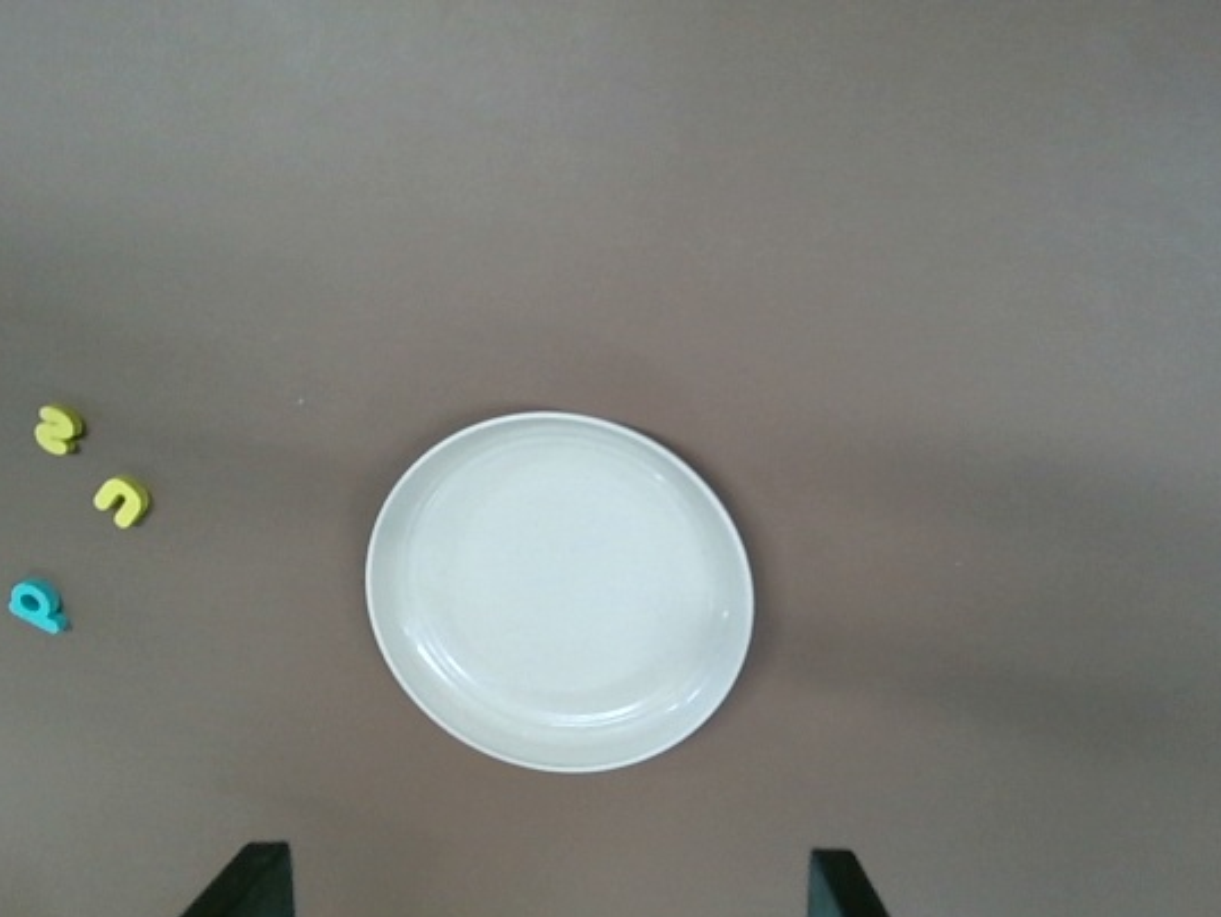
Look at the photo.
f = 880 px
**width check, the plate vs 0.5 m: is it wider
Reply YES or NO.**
NO

